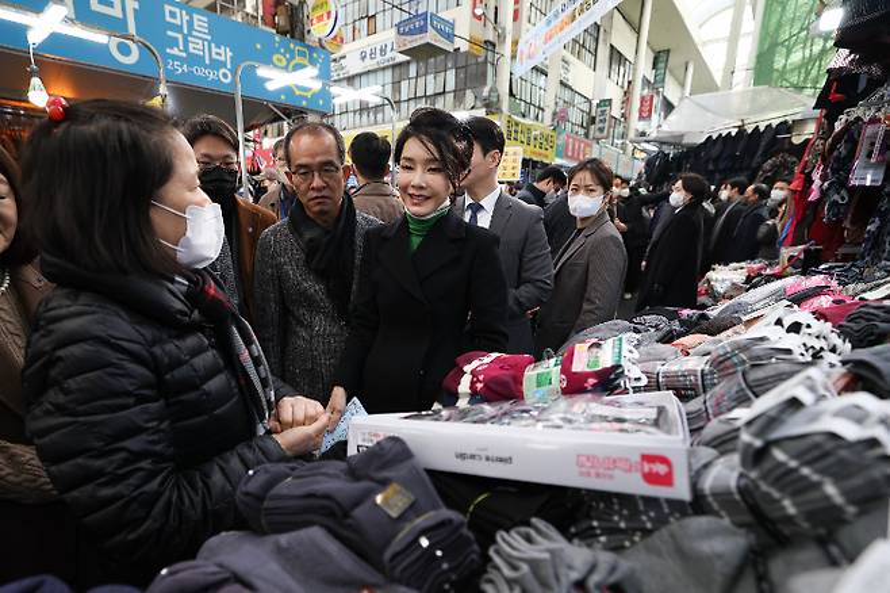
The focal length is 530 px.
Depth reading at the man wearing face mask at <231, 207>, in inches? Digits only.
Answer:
74
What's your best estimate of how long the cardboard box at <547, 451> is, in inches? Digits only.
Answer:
15
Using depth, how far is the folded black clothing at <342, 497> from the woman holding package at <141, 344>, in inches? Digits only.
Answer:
18
